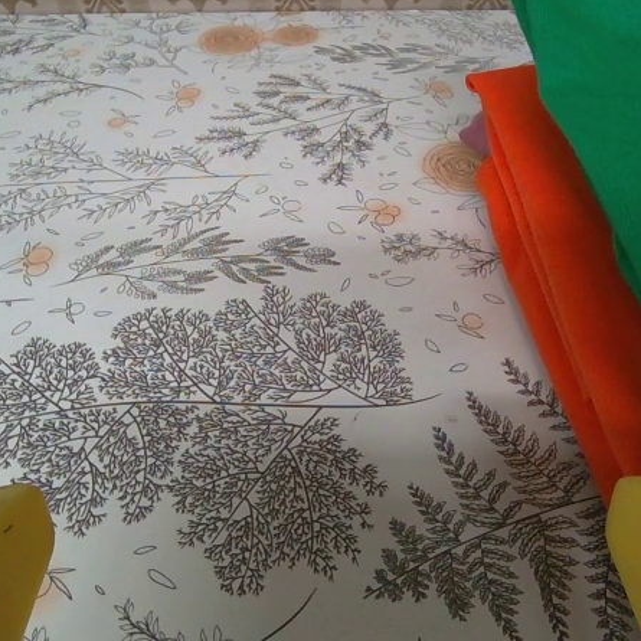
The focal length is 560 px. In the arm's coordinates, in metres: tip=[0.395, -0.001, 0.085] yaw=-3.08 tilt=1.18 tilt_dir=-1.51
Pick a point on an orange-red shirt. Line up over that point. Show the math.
Orange-red shirt: at (563, 281)
Where the gripper would land: (333, 613)
Error right in the image ≈ 0.066 m
Error up in the image ≈ 0.071 m
Image right, in the arm's axes = (cos(yaw), sin(yaw)) = (cos(-3.08), sin(-3.08)) = (-0.998, -0.062)
Image up, in the arm's axes = (-sin(yaw), cos(yaw)) = (0.062, -0.998)
Move = error right × image right + error up × image up = 0.066 × (-0.998, -0.062) + 0.071 × (0.062, -0.998) = (-0.061, -0.075) m
Target = tip + move = (0.395, -0.001) + (-0.061, -0.075) = (0.334, -0.076) m
Length of the move = √((-0.061)² + (-0.075)²) = 0.097 m
Lined up before the move (within 0.02 m)? 0.097 ≥ 0.02, so no
